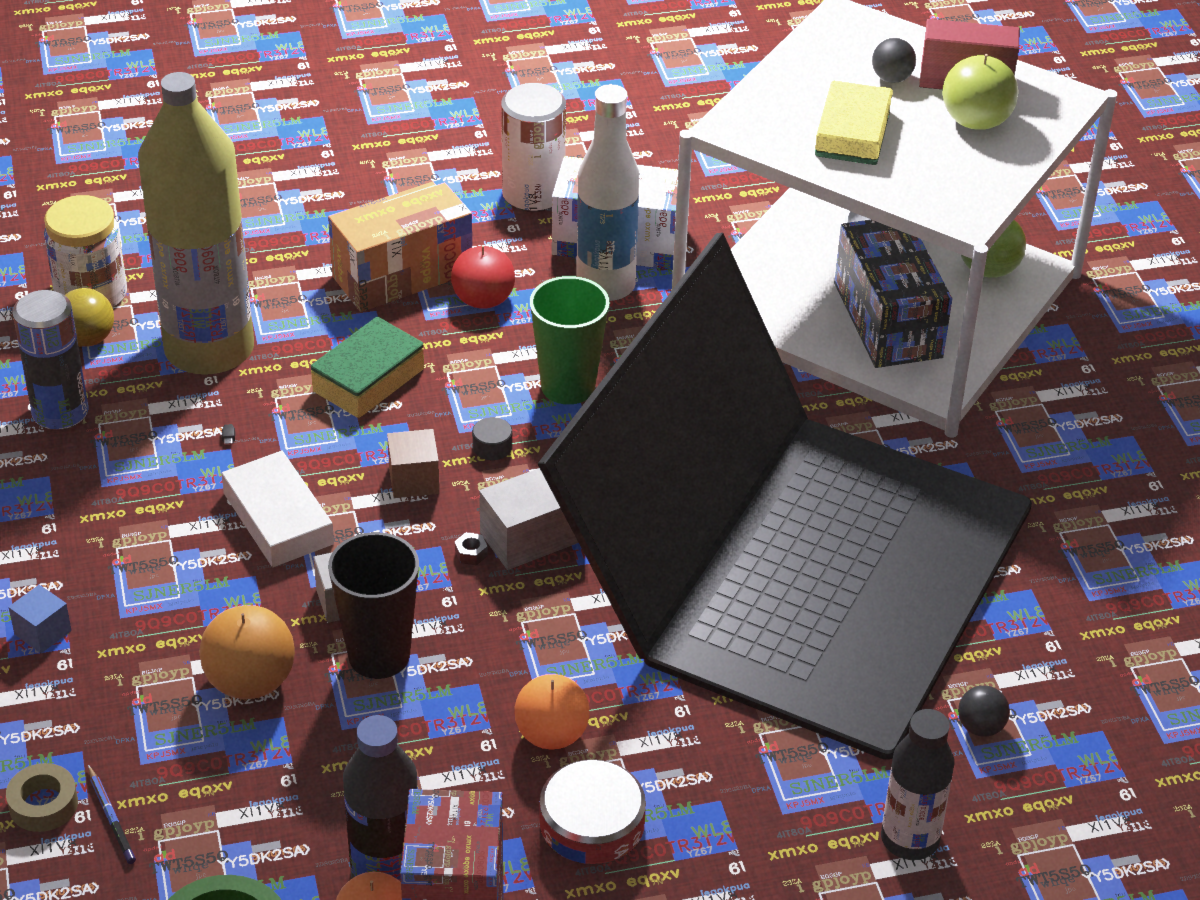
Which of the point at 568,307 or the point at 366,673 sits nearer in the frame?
the point at 366,673

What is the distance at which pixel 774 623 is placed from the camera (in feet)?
7.040

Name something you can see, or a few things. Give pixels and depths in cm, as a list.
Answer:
- can (50,359): 225.8 cm
- block (964,45): 232.5 cm

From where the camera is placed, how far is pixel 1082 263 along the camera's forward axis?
98.60 inches

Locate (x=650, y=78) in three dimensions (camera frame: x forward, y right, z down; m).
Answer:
(2.757, 0.056, -0.415)

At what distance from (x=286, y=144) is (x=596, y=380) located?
0.500 metres

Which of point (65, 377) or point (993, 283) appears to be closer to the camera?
point (65, 377)

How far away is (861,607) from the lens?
85.15 inches

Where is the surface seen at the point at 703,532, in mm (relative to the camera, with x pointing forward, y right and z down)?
(2192, 92, 73)

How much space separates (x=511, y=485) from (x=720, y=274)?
0.270 meters

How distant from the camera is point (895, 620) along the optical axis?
215.2 cm

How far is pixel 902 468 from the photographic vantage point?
7.518ft

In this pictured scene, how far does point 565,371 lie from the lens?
91.65 inches

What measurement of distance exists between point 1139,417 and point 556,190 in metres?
0.617

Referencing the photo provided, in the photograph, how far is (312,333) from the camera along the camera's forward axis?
7.976ft

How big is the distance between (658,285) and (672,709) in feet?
1.838

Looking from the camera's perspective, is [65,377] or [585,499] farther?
[65,377]

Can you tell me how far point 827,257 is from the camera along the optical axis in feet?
8.232
